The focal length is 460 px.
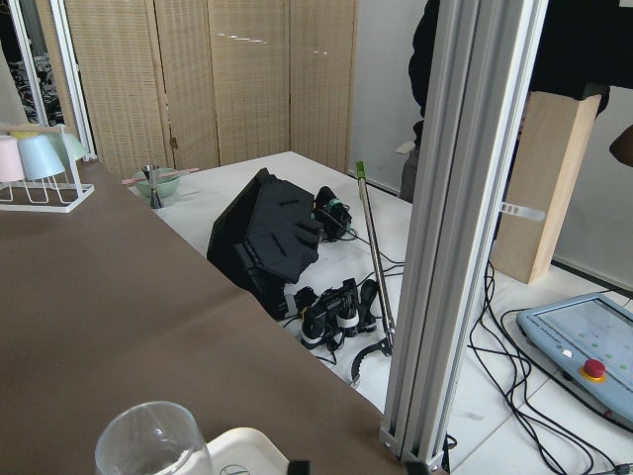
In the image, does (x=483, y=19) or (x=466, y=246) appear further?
(x=466, y=246)

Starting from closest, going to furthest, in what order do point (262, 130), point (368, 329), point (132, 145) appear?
point (368, 329), point (132, 145), point (262, 130)

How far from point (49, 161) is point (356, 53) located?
6.287 ft

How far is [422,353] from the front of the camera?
1.414ft

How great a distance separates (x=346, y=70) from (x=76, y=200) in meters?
1.75

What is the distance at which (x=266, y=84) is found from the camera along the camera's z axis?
2225 millimetres

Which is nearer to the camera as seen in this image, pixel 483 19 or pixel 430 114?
pixel 483 19

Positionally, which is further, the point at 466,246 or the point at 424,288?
the point at 424,288

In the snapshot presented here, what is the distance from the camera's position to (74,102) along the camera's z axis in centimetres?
120.1

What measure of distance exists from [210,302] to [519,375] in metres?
0.53

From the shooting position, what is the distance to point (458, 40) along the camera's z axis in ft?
1.04

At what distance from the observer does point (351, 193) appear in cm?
139.8

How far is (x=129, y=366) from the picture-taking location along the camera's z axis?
0.62 meters

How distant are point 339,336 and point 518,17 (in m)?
0.63

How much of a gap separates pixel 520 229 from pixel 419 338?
0.65m

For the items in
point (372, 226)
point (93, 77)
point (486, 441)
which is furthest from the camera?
point (93, 77)

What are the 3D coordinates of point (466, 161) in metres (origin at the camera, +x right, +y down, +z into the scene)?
(0.109, -0.054, 0.336)

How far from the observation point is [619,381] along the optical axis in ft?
2.35

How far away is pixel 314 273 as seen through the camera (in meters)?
1.01

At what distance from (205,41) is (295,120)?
610mm

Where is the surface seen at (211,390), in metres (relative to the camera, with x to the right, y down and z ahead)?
(-0.137, 0.199, 0.589)

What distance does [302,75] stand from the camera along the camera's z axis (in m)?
2.31

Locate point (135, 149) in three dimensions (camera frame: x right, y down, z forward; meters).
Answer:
(-0.724, -0.342, 1.814)
